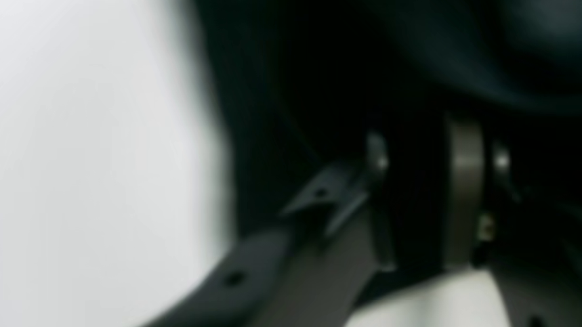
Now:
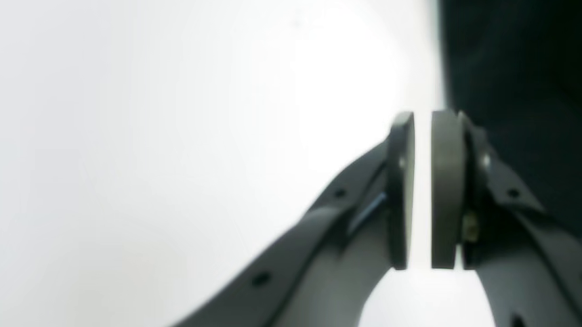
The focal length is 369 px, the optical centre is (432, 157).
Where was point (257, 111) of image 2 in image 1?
[88, 83]
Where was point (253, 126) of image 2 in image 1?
[86, 101]
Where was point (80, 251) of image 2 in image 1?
out of view
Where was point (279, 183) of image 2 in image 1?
[124, 161]
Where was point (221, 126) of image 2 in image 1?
[50, 105]
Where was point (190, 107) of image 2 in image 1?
[13, 87]
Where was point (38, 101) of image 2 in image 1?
out of view
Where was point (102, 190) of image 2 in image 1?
out of view
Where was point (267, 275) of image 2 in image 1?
on the gripper
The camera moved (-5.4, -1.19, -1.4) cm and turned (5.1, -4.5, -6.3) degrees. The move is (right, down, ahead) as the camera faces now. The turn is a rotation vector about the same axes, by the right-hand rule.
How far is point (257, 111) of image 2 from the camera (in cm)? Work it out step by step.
Match in image 1: (88, 83)
Lens distortion: too large to triangulate
Estimated depth ≈ 21.8 cm
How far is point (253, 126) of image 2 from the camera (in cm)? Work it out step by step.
Match in image 1: (86, 101)
Lens distortion: small
Without the rotation = (86, 101) rotated by (-5.1, 4.5, 6.3) degrees = (146, 104)
Shift in x = 146 - 253 = -107 px
Pixels from centre = 146 - 432 = -286 px
Depth = (focal length · move right - pixels from centre · move ahead) / shift = (369 · (-5.4) - (-286) · (-1.4)) / (-107) = (-1992.6 - 400.4) / (-107) = -2393 / (-107) = 22.4 cm
